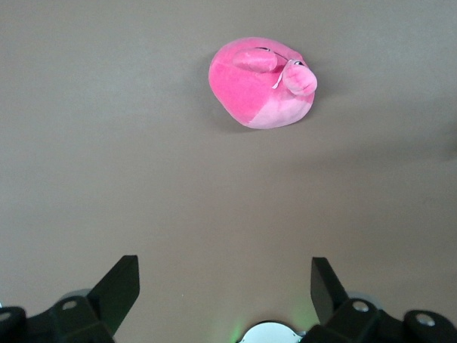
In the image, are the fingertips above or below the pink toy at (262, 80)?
In the image, the fingertips are below the pink toy at (262, 80).
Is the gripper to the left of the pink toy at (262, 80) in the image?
Yes.
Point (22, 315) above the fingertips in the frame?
No.
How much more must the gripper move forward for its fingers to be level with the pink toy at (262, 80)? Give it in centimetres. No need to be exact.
That'd be 28 cm.
